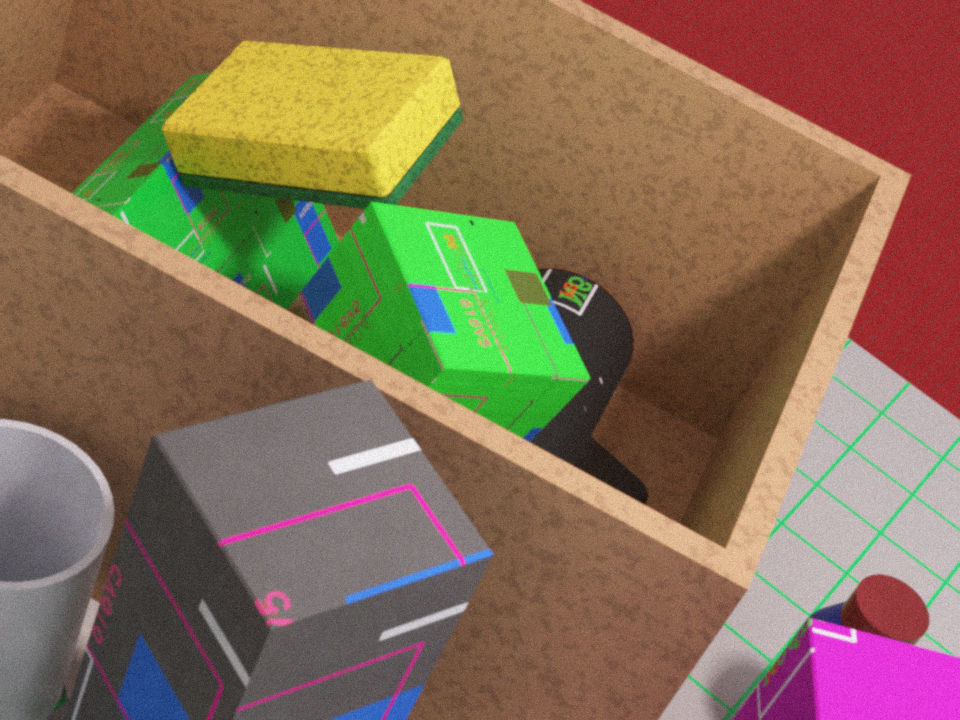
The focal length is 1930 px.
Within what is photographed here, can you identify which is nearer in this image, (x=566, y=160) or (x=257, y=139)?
(x=257, y=139)

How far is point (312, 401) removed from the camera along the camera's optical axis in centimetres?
56.2

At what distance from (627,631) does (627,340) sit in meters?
0.235

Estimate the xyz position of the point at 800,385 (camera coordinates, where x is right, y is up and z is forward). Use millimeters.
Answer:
(113, -9, 678)

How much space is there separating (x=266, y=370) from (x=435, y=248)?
0.116 metres

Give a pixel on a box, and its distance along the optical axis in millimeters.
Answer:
[451, 312], 698 millimeters

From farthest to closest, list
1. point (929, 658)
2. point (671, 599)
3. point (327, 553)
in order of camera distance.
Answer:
point (671, 599) > point (929, 658) > point (327, 553)

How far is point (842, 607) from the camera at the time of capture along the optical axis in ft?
2.389

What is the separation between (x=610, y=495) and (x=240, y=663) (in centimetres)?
14.5

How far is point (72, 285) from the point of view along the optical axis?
0.634 meters

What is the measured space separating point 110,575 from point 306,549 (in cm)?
8.4

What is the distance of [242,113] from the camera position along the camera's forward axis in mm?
747

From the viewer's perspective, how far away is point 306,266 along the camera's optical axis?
0.845m

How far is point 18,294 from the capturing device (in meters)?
0.646

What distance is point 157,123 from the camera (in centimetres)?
80.7

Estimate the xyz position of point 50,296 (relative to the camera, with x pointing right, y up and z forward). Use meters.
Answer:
(-0.143, 0.021, 0.641)

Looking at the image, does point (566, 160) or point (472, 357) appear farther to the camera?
point (566, 160)

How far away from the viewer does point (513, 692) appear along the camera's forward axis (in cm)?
67.1
